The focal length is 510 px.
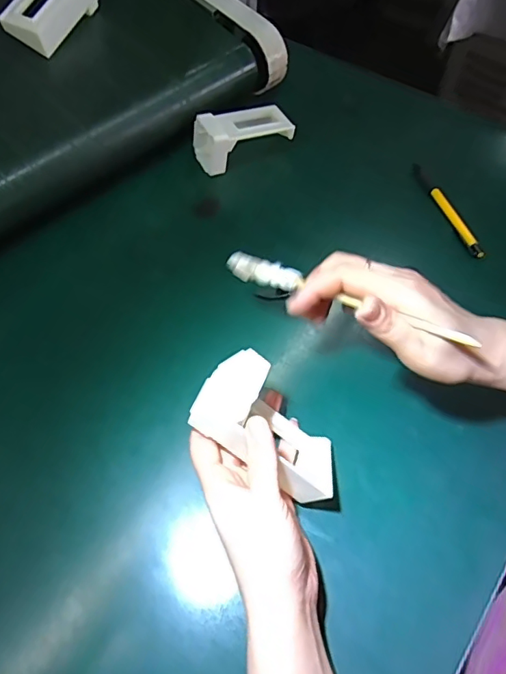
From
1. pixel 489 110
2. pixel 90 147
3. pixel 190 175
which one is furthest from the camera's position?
pixel 489 110

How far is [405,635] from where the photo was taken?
36.6 centimetres

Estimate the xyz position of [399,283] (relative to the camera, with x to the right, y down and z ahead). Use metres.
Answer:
(0.095, -0.036, 0.330)

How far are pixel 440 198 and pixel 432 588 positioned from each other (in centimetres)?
38.0

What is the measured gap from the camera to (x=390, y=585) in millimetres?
380

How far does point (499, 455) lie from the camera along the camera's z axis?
1.396ft

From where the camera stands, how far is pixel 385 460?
0.416 m

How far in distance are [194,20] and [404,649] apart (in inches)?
25.74

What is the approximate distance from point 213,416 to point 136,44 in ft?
1.477

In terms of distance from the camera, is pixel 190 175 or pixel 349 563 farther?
pixel 190 175

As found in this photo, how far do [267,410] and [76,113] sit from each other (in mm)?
354

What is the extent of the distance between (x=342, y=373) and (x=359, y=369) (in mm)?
17

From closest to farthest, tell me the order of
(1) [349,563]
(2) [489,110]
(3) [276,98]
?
(1) [349,563] → (3) [276,98] → (2) [489,110]

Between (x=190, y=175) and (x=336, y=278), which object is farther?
(x=190, y=175)

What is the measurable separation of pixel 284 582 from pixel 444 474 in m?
0.166

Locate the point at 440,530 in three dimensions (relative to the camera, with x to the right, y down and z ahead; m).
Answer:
(0.137, 0.140, 0.394)

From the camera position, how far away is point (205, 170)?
0.589 metres

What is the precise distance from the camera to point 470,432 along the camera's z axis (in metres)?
0.434

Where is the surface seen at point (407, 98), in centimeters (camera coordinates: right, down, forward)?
(20.5, -31.9, 65.3)

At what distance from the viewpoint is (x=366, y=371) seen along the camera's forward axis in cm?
46.3

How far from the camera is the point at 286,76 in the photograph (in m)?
0.622

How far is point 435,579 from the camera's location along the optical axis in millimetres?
381
